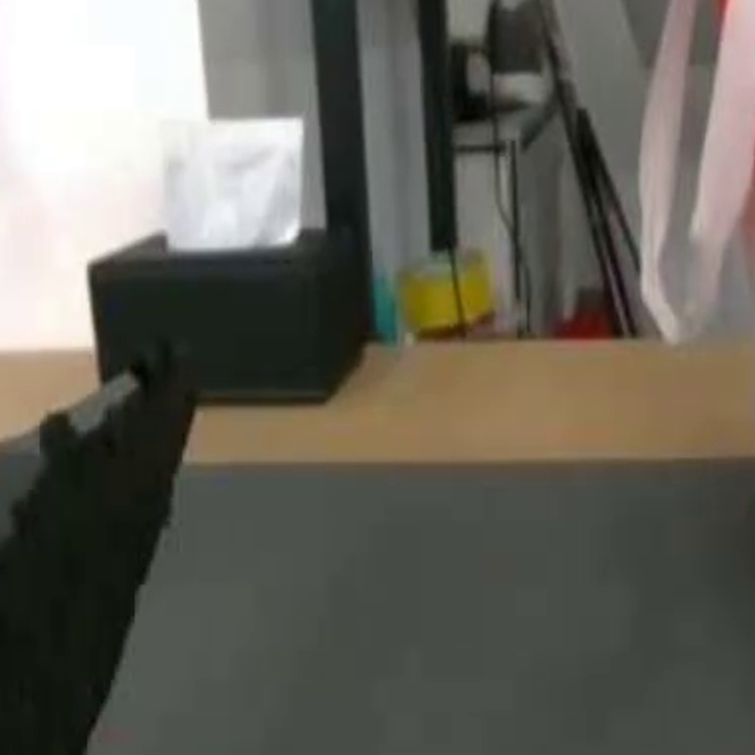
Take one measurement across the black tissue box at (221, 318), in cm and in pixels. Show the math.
Physical size ≈ 23.5 cm
Opposite edges: (93, 322), (370, 315)
Size in the image = √((370 − 93)² + (322 − 315)²) = 277 px
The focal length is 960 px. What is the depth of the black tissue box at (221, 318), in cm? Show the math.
Distance from the camera = focal length × physical size ÷ size in the image = 960 × 23.5 ÷ 277 = 81.4 cm
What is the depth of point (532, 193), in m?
2.303
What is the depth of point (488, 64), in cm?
245.2
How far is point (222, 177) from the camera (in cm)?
83.9
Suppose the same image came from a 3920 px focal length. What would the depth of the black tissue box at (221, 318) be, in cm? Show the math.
Distance from the camera = focal length × physical size ÷ size in the image = 3920 × 23.5 ÷ 277 = 332.6 cm
